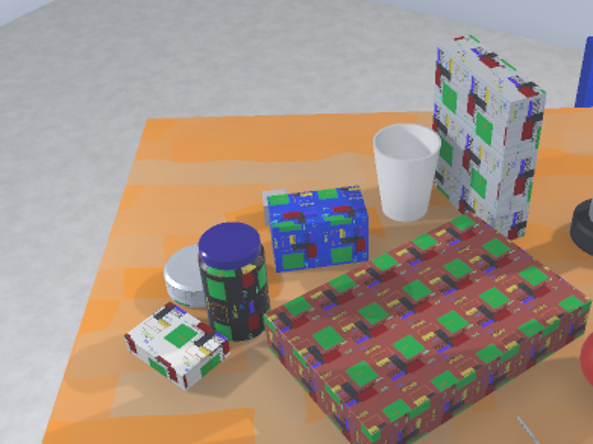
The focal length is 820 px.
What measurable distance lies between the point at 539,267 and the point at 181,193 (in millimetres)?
510

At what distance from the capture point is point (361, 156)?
1211 mm

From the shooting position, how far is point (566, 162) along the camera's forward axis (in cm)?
117.1

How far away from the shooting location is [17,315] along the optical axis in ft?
7.710

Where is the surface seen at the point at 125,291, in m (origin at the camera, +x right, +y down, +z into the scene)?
(-0.209, 0.085, 1.015)

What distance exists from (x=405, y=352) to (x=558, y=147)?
0.519 metres

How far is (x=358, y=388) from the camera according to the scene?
0.806 metres

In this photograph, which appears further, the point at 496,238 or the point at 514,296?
the point at 496,238

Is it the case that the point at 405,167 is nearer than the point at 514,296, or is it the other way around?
the point at 514,296

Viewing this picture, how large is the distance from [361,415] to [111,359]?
1.013 ft

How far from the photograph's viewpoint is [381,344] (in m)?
0.849

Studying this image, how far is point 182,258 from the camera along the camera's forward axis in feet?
3.291

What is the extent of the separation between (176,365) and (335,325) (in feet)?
0.574

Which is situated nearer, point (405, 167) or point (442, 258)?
point (442, 258)

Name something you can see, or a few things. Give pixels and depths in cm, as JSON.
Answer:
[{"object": "cup", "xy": [405, 176], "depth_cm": 102.9}, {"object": "jar", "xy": [234, 279], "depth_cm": 87.1}, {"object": "box", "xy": [423, 332], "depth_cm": 85.8}]

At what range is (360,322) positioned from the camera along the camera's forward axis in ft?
2.872

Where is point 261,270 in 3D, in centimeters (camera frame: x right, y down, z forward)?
(-3.8, 5.3, 89.1)

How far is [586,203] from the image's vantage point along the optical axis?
1040mm
